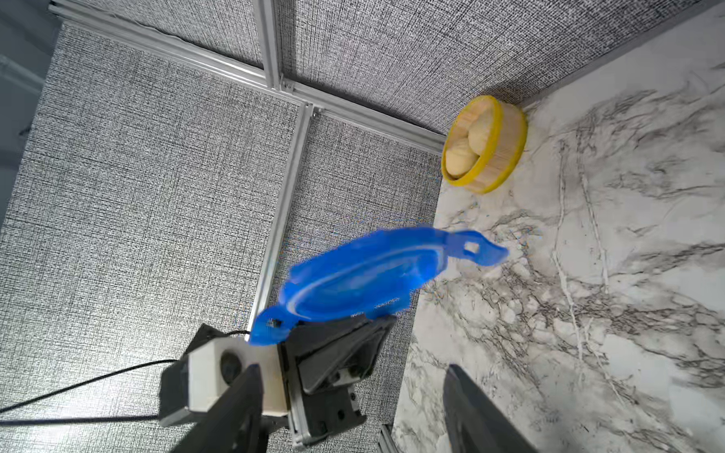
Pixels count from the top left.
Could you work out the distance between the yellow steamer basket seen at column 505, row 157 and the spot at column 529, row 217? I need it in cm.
10.9 centimeters

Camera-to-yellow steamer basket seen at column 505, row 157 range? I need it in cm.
48.3 centimeters

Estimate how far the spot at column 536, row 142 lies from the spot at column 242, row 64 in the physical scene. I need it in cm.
63.9 centimeters

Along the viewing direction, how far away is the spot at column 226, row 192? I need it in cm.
65.6 centimeters

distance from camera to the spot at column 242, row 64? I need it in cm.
63.6 centimeters

